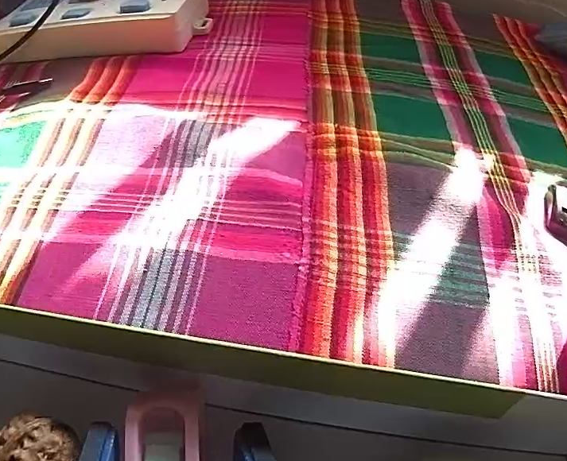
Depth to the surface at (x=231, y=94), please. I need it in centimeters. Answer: 23.9 centimetres
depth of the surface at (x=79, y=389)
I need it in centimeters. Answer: 12.9 centimetres
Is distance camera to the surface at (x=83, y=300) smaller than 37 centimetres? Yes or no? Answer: yes
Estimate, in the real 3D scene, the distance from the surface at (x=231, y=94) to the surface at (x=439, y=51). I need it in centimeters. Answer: 14.4 centimetres
